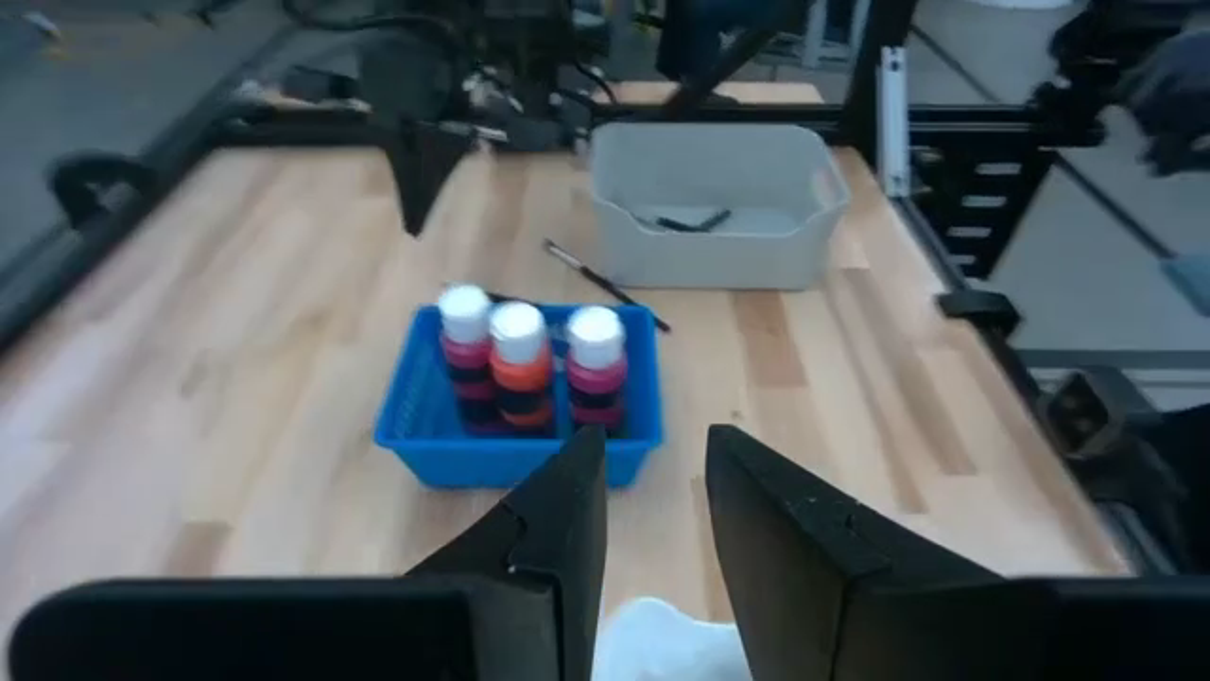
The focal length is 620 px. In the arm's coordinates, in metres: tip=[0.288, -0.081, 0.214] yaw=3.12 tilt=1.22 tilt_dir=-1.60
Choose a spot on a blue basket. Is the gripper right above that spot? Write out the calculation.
Blue basket: at (450, 456)
Where the gripper would land: below the image
Error right in the image ~ -0.093 m
Error up in the image ~ 0.142 m
Image right, in the arm's axes = (cos(yaw), sin(yaw)) = (cos(3.12), sin(3.12)) = (-1.000, 0.022)
Image up, in the arm's axes = (-sin(yaw), cos(yaw)) = (-0.022, -1.000)
Move = error right * image right + error up * image up = -0.093 * (-1.000, 0.022) + 0.142 * (-0.022, -1.000) = (0.090, -0.144) m
Target = tip + move = (0.288, -0.081) + (0.090, -0.144) = (0.378, -0.225) m
Length of the move = sqrt(0.090**2 + (-0.144)**2) = 0.170 m
Lined up (within 0.02 m)? 0.170 >= 0.02, so no
